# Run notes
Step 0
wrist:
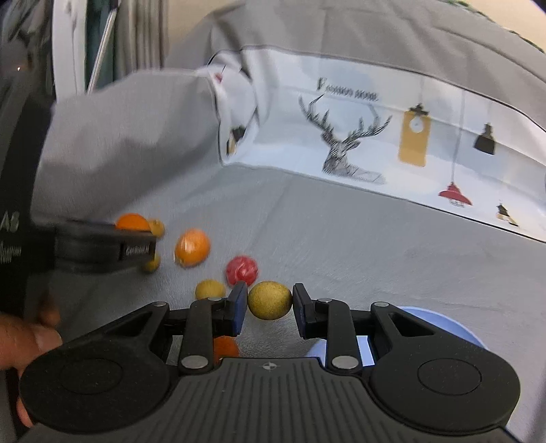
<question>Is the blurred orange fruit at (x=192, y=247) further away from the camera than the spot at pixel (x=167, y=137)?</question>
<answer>No</answer>
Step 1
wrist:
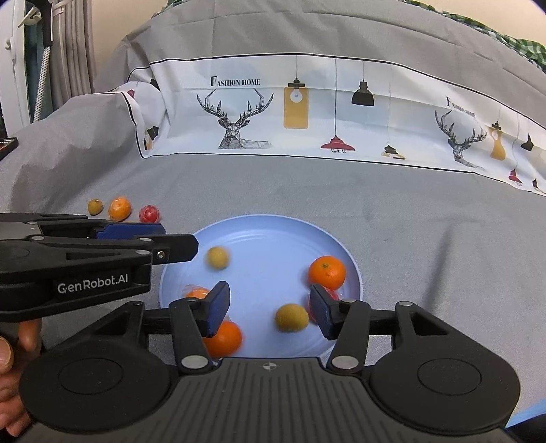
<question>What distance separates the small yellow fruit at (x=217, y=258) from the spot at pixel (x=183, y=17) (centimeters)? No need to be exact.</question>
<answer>Around 68 cm</answer>
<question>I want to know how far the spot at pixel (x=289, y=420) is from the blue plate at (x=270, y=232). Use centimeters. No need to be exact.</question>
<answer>Around 28 cm</answer>
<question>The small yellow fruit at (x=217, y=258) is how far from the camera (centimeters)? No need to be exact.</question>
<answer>Around 27 cm</answer>
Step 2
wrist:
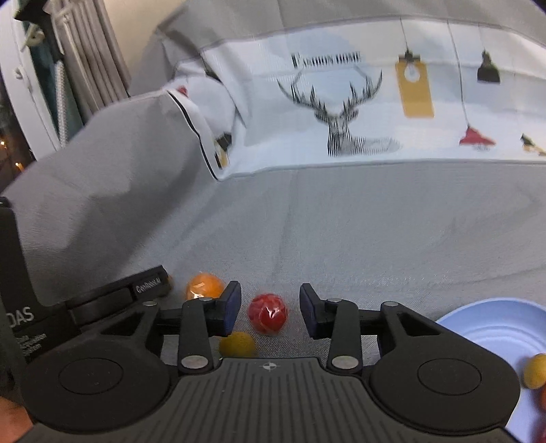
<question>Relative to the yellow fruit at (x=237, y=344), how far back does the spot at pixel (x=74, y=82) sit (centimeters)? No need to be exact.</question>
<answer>Around 30 cm</answer>
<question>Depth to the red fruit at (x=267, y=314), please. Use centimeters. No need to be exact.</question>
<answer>Around 18 cm</answer>
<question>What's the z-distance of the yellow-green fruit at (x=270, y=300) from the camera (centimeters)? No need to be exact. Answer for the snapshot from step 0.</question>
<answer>Around 13 cm</answer>
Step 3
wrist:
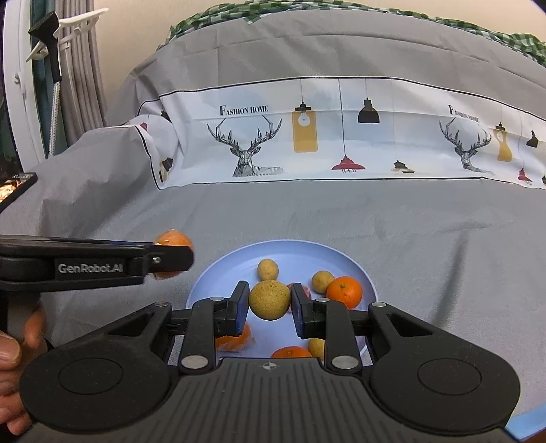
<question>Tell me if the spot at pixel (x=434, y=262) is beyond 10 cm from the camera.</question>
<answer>Yes</answer>
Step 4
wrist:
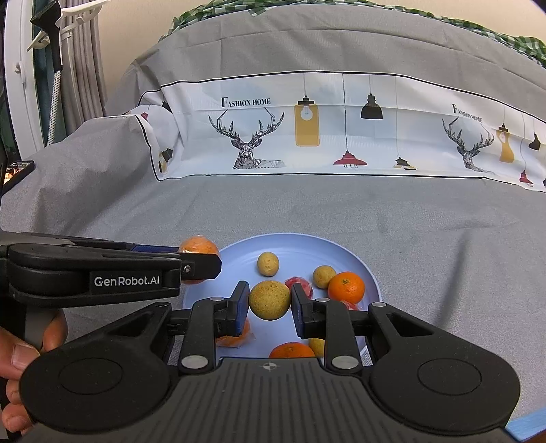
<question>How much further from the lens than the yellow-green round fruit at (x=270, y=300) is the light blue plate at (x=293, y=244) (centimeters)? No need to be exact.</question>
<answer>Around 20 cm</answer>
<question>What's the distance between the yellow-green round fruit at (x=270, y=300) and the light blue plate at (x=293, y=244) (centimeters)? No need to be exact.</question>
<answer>Around 20 cm</answer>
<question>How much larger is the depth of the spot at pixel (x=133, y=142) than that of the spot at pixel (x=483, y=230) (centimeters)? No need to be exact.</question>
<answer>Around 14 cm</answer>
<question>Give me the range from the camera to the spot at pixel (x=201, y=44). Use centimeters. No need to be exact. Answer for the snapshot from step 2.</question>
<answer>Around 40 cm</answer>
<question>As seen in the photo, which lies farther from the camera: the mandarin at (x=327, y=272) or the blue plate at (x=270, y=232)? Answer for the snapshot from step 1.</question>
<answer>The blue plate</answer>
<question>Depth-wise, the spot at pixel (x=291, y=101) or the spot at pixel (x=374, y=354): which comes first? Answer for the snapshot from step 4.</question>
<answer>The spot at pixel (x=374, y=354)</answer>
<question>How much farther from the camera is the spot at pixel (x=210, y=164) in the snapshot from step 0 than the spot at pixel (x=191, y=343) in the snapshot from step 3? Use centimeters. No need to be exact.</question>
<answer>38 cm</answer>
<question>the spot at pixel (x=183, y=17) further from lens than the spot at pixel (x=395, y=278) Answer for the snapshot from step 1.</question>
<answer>Yes</answer>
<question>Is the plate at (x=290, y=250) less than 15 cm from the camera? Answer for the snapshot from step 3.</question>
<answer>No</answer>
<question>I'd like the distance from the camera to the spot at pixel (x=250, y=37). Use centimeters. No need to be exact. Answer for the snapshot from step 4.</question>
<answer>Around 54 cm</answer>
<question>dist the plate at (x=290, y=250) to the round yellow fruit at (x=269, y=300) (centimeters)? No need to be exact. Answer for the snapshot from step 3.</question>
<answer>Around 20 cm</answer>
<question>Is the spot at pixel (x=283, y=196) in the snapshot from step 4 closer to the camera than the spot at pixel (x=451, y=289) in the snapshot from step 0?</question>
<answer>No</answer>
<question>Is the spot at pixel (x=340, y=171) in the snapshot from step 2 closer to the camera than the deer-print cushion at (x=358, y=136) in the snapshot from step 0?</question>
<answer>Yes</answer>
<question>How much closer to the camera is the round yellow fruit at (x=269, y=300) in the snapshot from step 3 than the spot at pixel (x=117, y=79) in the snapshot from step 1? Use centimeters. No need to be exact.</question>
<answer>47 cm</answer>
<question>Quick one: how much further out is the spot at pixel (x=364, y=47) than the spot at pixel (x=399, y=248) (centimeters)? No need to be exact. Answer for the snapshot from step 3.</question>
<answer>Around 17 cm</answer>
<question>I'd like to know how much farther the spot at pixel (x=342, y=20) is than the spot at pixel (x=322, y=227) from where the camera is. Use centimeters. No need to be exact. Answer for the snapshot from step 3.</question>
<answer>Around 10 cm</answer>
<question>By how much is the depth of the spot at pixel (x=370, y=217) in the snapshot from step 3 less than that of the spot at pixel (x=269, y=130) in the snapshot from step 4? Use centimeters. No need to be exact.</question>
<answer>22 cm</answer>
